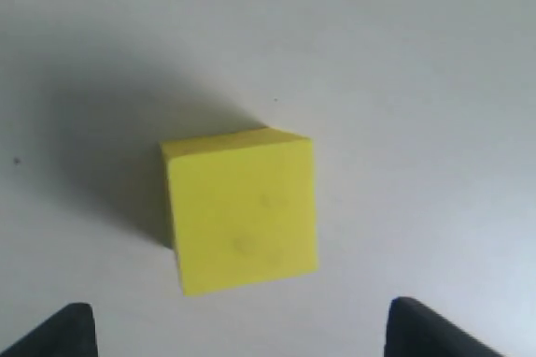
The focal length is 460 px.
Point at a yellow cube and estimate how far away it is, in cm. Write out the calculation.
Position in the image: (242, 186)
Edges: (171, 219), (314, 199)
Size in the image = √((314 - 171)² + (219 - 199)²) = 144 px
Actual size ≈ 6.1 cm
Distance = focal length · actual size / size in the image = 460 · 6.1 / 144 = 19.5 cm
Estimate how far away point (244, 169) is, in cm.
18.7
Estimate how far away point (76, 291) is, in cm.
24.5
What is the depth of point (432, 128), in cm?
26.8
